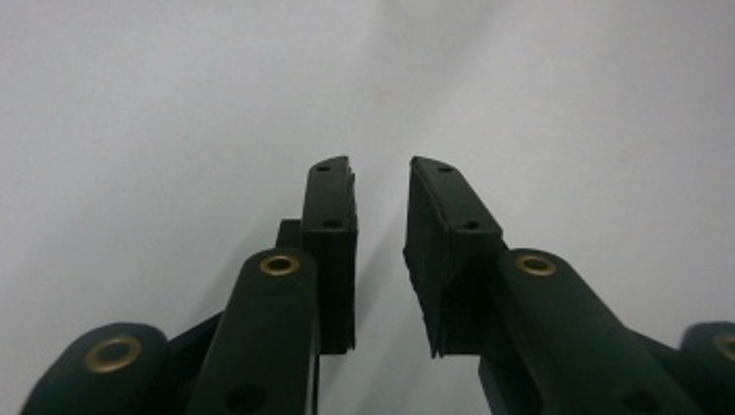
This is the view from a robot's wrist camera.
range to the spot at x=546, y=142: 159 mm
further back: the spot at x=312, y=286 or the spot at x=297, y=99: the spot at x=297, y=99
camera depth of the spot at x=665, y=138: 168 mm
estimated depth of the spot at x=295, y=109: 148 mm
sensor-to-spot at x=658, y=205 distance: 155 mm
the spot at x=343, y=224 depth from viewpoint: 81 mm
Euclidean distance the spot at x=658, y=205 to the spot at x=546, y=142: 42 mm
